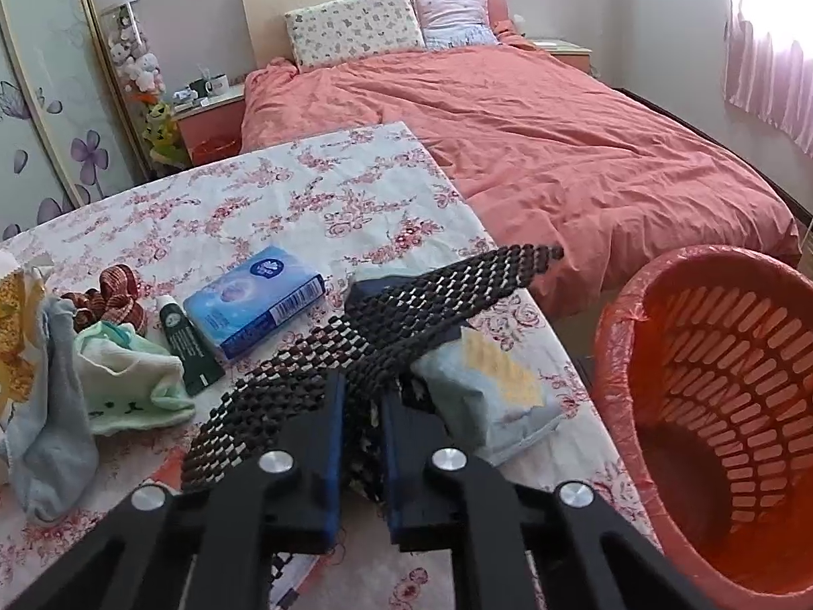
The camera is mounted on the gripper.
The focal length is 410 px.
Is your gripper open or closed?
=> My gripper is mostly closed, with the fingers close together.
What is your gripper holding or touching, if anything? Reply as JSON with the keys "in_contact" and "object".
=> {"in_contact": true, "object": "black woven mesh-like item"}
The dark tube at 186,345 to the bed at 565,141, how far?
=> 1066mm
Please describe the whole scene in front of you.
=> I'm in a bedroom, facing a table covered with a white and red floral cloth that holds fabric items, a blue box, a dark green tube and a black woven item at my gripper. A red plastic basket stands to the right of the table. Behind it is a bed with salmon-coloured bedding and pillows, with a curtained window on the right and stuffed toys on the left.
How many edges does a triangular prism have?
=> Nine edges
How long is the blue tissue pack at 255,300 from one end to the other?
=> 74mm
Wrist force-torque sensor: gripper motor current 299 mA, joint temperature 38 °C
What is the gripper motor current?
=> The gripper motor current is 299 mA.
